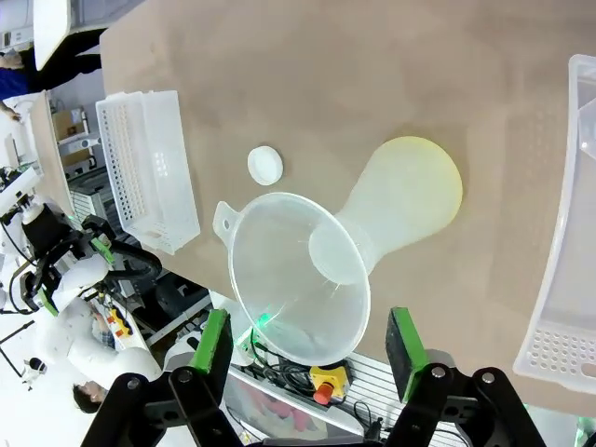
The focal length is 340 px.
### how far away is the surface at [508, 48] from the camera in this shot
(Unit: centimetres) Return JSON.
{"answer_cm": 22.6}

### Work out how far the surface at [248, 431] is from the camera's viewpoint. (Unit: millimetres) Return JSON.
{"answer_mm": 1164}

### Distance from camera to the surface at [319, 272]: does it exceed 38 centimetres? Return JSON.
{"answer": false}

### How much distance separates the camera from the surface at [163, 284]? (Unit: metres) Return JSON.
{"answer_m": 2.108}

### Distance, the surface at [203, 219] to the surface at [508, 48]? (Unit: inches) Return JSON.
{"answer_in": 21.0}

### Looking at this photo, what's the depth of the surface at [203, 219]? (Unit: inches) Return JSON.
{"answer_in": 23.4}

